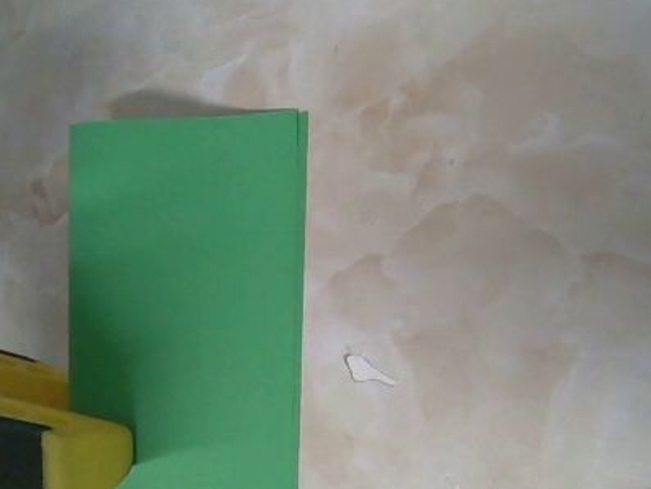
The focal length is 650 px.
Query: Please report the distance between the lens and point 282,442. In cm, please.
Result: 18.7 cm
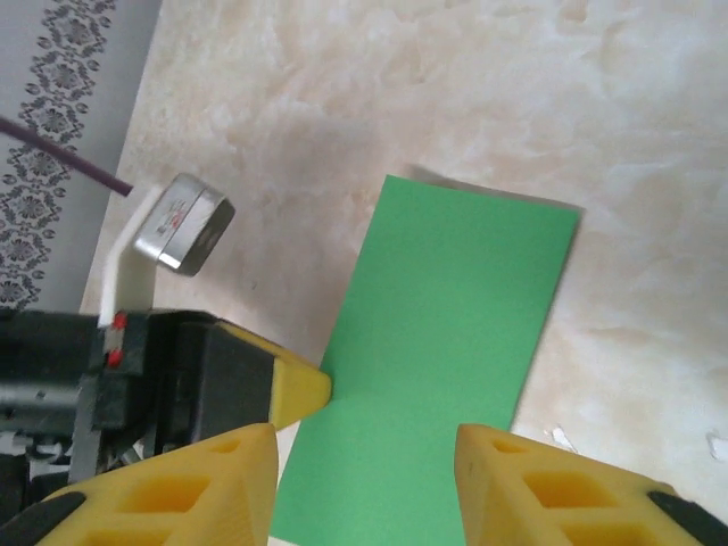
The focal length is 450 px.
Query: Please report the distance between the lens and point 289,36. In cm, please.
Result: 35.9 cm
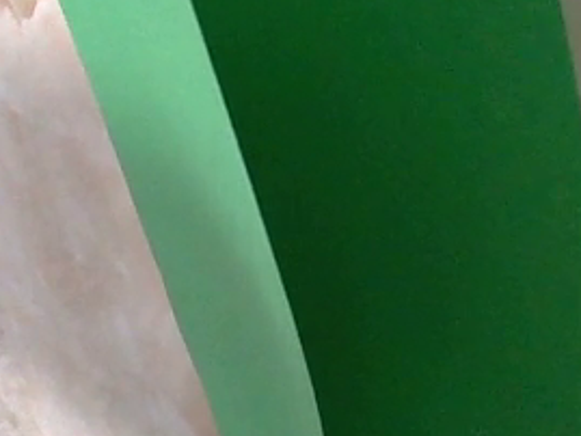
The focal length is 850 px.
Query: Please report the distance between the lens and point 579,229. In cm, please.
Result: 9.3 cm
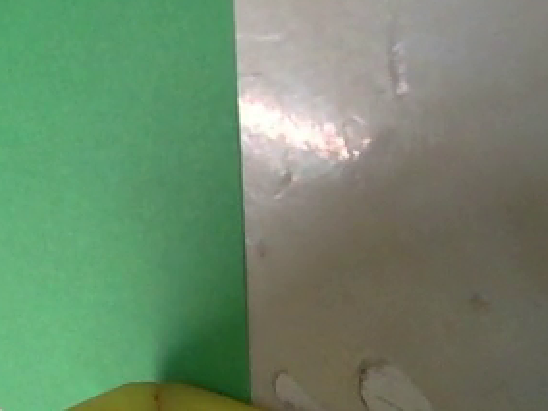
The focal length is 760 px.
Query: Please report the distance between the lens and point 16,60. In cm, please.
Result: 8.3 cm
